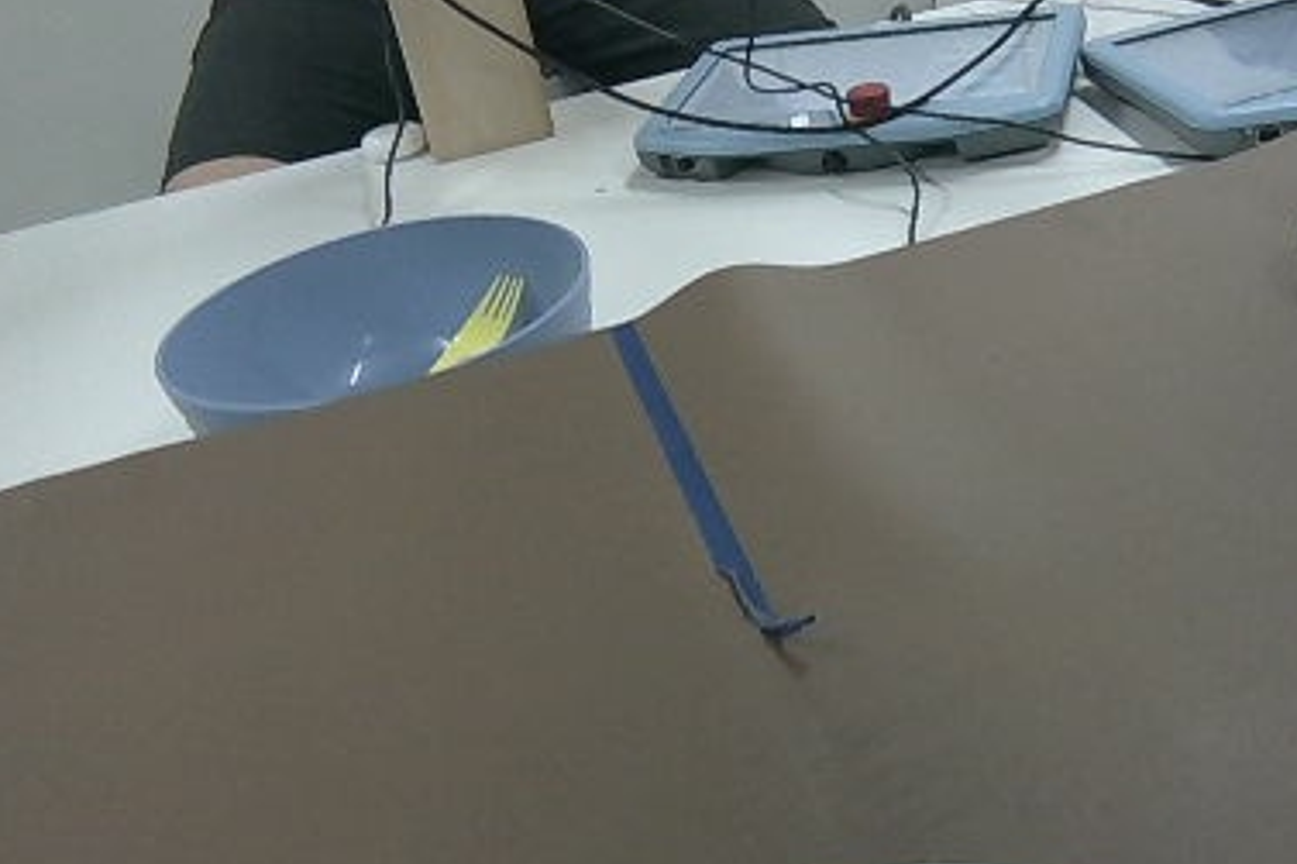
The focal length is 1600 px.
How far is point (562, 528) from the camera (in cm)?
52.3
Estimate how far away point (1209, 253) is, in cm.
62.8
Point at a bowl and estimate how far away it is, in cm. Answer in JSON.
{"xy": [342, 318], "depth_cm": 79.3}
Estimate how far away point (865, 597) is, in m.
0.465
